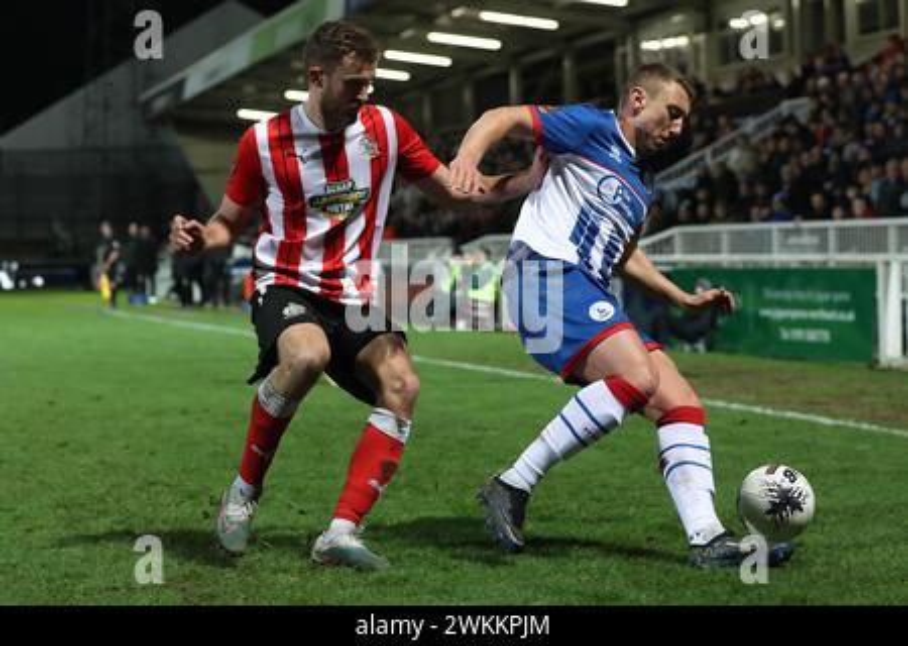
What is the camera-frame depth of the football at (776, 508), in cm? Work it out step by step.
Opposite edges: (736, 503), (816, 503)
Real span parallel to the image plane ≈ 29.8 cm
Span in pixels = 816 - 736 = 80 px
Focal length ≈ 1280 px
Depth = focal length * real span / span in pixels = 1280 * 29.8 / 80 = 476.8 cm
